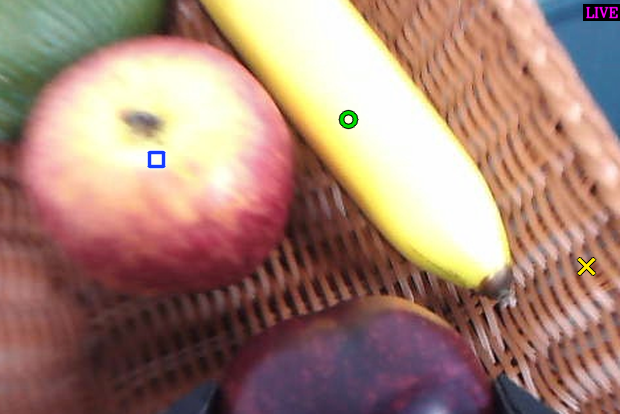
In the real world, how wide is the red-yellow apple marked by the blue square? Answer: Around 0.066 meters across.
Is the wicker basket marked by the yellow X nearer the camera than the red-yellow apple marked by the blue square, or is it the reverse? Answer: It looks like the red-yellow apple is nearer.
